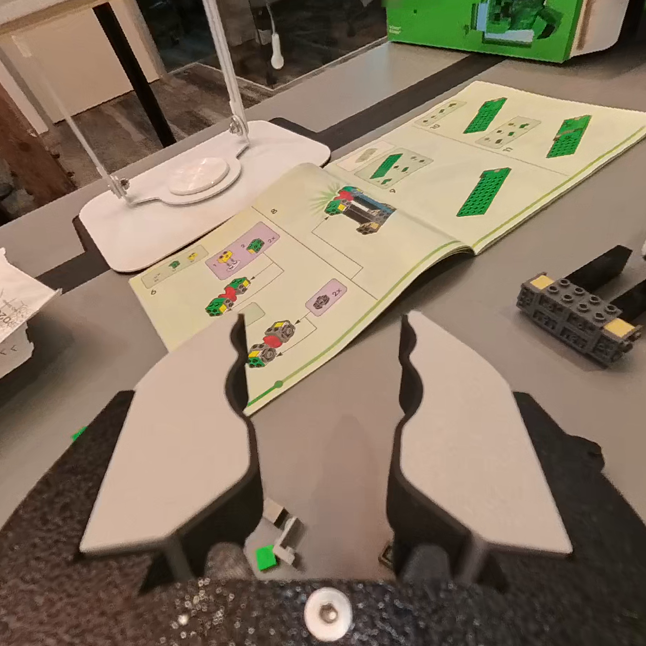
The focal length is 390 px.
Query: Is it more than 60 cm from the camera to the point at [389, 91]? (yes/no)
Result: no
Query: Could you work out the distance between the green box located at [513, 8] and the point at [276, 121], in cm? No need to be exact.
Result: 27
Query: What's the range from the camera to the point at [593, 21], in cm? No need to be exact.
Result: 38
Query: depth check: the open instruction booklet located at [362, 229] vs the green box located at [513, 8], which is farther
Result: green box
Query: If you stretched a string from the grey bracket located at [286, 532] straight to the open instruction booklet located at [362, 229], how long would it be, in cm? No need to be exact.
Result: 19
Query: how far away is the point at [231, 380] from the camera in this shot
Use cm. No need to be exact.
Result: 10
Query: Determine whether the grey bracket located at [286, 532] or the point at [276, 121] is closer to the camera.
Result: grey bracket located at [286, 532]
